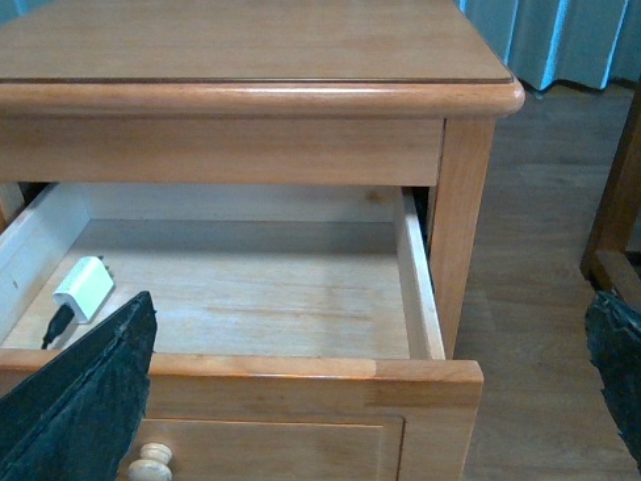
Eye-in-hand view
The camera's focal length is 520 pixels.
How far forward of the tool tip is the open drawer located at (422, 284), along the tool axis?
(a) 425 mm
(b) 219 mm
b
Is the open drawer located at (422, 284) leftward or rightward of the gripper?
(a) left
(b) right
b
